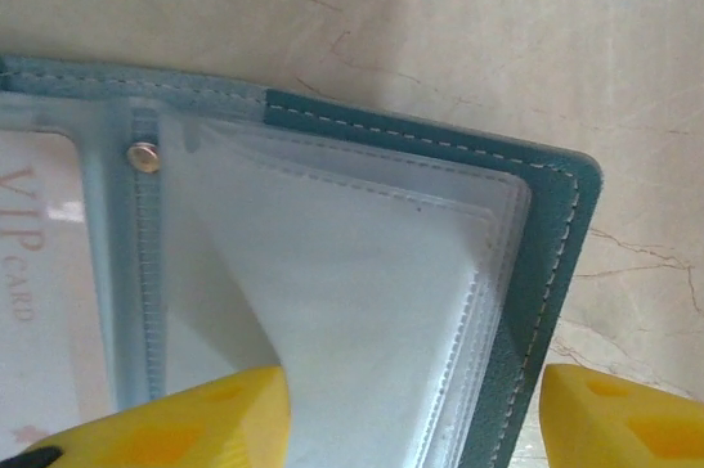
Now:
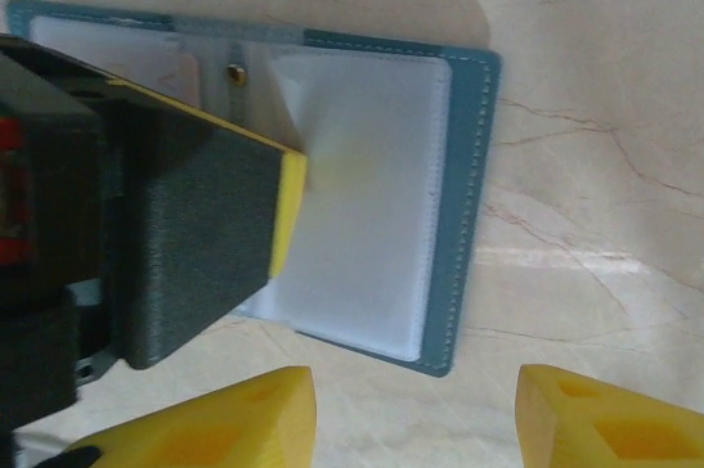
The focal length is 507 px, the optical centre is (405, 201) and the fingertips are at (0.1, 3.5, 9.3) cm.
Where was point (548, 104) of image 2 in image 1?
[640, 239]
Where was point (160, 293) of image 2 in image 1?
out of view
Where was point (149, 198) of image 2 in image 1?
out of view
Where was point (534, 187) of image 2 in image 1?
[597, 319]
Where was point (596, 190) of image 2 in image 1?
[655, 323]
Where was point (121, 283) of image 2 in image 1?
out of view
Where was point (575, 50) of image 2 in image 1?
[684, 187]
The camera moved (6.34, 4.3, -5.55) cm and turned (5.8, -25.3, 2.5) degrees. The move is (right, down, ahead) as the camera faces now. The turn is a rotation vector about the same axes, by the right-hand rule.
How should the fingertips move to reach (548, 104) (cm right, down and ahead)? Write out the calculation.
Match in image 1: (640, 239)
Lens distortion: small
With the camera's turn undone = (640, 239) rotated by (-5.8, 25.3, -2.5) degrees = (1025, 298)
Disparity in x = 1025 - 548 = 477 px
Pixels from centre = 1025 - 405 = 620 px
Depth = (focal length · move right - pixels from centre · move ahead) / disparity = (507 · 6.34 - 620 · (-5.55)) / 477 = (3214.38 - (-3441)) / 477 = 6655.38 / 477 = 14.0 cm
Right of the camera = (x - centre x) · depth / focal length = (548 - 405) · 14.0 / 507 = 3.9 cm
Down from the camera = (y - centre y) · depth / focal length = (104 - 201) · 14.0 / 507 = -2.7 cm
From the fingertips = (right, down, depth) - fingertips = (3.9, -2.7, 14.0) - (0.1, 3.5, 9.3) = (3.8, -6.2, 4.7) cm
If I closed now, would that point be between the fingertips? no
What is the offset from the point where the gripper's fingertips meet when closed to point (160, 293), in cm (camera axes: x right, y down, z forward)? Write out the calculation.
Match in image 1: out of view, so can't triangulate
Depth by eye ≈ 10.5 cm
Right of the camera = (x - centre x) · depth / focal length = (160 - 405) · 10.5 / 507 = -5.1 cm
Down from the camera = (y - centre y) · depth / focal length = (293 - 201) · 10.5 / 507 = 1.9 cm
From the fingertips = (right, down, depth) - fingertips = (-5.1, 1.9, 10.5) - (0.1, 3.5, 9.3) = (-5.2, -1.6, 1.2) cm
If I closed now, would that point be between the fingertips? no
